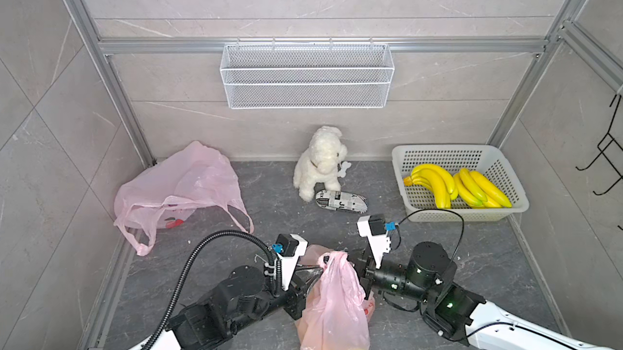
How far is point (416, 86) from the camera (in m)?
1.057
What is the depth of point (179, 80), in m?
1.039
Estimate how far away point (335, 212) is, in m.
1.086
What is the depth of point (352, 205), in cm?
106.2
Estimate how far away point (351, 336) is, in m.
0.688
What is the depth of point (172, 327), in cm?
52.6
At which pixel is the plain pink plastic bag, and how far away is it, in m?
(164, 191), 1.025 m
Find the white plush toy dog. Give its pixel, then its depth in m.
(319, 163), 0.994 m
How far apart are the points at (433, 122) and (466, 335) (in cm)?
76.6
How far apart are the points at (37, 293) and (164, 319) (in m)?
0.435
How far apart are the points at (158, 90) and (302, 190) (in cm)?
53.0
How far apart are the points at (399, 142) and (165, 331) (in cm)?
92.6
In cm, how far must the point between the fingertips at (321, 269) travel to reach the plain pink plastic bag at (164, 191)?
56.7
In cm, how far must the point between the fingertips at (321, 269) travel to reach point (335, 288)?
5.0
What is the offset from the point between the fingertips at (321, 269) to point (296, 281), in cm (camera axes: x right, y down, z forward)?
-4.8, 0.3, -7.8
